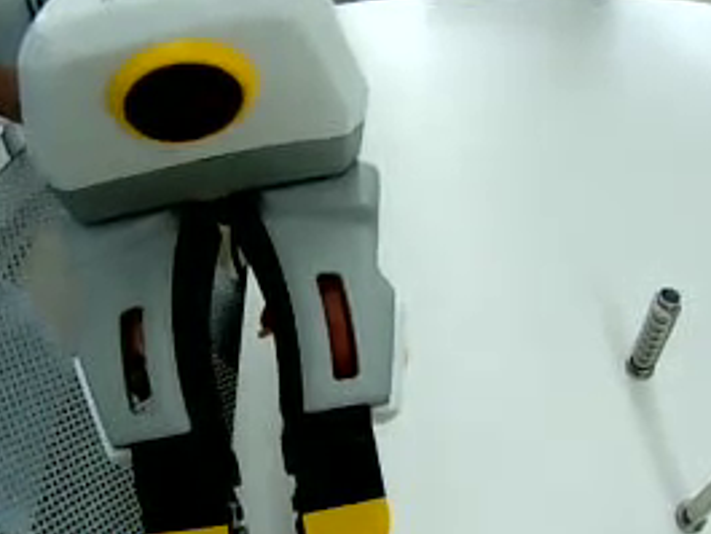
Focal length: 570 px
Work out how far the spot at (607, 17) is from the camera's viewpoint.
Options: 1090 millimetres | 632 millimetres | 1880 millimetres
632 millimetres
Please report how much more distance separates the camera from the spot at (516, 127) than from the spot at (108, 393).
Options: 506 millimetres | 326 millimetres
326 millimetres
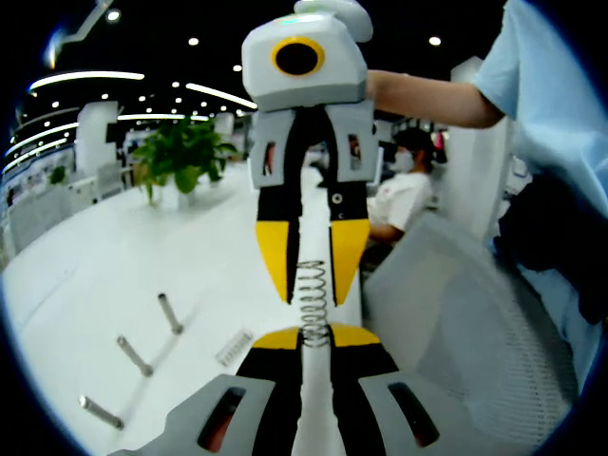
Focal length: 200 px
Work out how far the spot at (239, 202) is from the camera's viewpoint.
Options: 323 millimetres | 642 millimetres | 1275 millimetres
642 millimetres
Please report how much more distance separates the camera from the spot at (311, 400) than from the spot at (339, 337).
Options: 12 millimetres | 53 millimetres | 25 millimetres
53 millimetres
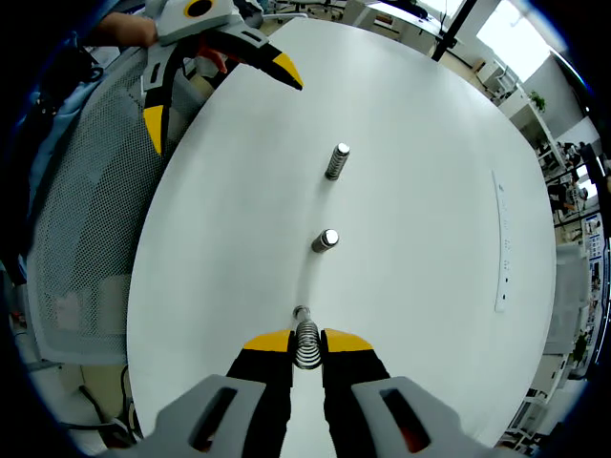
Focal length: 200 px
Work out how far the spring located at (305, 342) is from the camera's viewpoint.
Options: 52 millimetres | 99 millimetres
99 millimetres
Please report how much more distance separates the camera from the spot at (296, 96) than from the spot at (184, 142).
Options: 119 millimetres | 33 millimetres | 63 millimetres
33 millimetres
